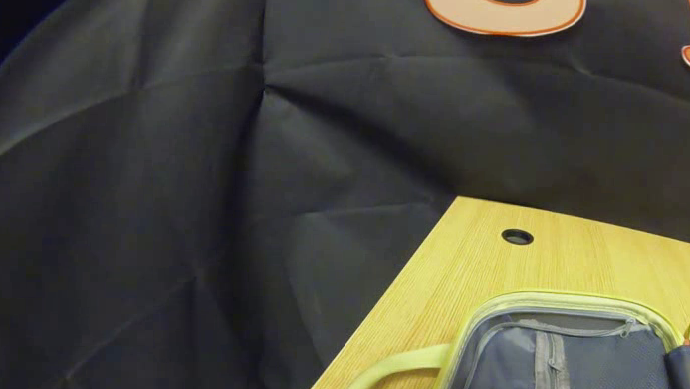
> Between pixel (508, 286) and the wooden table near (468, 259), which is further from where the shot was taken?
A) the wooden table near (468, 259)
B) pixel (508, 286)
A
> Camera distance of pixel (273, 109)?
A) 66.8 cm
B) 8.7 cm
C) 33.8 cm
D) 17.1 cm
A
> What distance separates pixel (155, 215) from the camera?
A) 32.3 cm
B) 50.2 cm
B
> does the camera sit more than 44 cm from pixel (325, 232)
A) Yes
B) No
A
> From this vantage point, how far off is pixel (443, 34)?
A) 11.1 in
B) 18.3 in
B
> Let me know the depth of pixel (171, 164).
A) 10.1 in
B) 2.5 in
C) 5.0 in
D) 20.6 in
D
